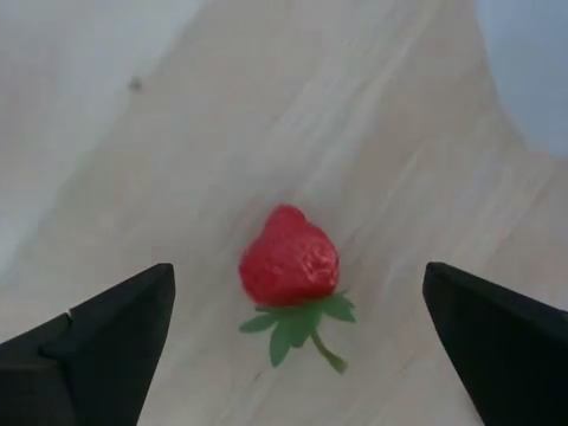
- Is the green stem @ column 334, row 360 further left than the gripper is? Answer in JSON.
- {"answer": false}
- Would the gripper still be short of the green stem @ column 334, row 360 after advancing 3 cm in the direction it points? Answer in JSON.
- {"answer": false}
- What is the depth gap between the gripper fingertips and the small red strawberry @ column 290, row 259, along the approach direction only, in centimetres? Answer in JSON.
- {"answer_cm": 0.8}
